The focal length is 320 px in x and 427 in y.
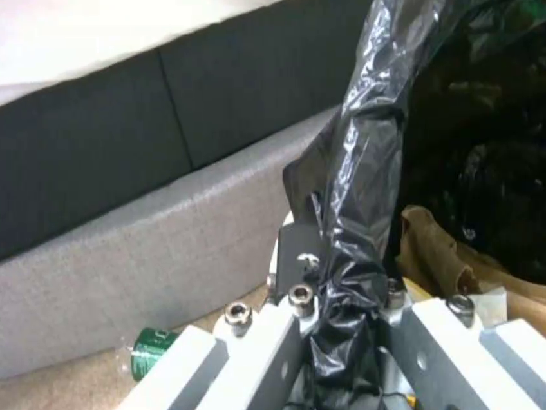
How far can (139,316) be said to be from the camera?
1.583 ft

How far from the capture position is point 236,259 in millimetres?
488

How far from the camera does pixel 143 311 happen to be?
47.9 cm

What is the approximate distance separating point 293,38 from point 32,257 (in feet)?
1.251

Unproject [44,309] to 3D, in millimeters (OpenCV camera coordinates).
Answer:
(-313, 107, 438)

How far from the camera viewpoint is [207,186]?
422 mm

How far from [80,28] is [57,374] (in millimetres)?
409

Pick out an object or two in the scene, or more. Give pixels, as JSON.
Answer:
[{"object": "brown scrap", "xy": [439, 258]}]

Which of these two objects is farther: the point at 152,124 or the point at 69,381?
the point at 69,381

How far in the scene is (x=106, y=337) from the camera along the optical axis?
0.489 meters

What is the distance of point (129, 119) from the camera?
36.8 cm

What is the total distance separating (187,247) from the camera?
0.444 meters

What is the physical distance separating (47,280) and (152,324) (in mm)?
148

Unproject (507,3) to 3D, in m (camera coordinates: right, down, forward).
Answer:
(0.095, -0.061, 0.124)

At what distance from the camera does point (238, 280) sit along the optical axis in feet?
1.676

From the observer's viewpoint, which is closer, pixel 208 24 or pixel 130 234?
pixel 208 24

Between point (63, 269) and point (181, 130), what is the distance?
204 millimetres
